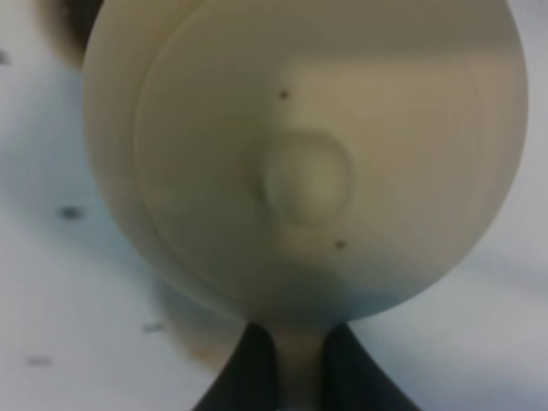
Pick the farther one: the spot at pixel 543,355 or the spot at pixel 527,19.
The spot at pixel 543,355 is deeper.
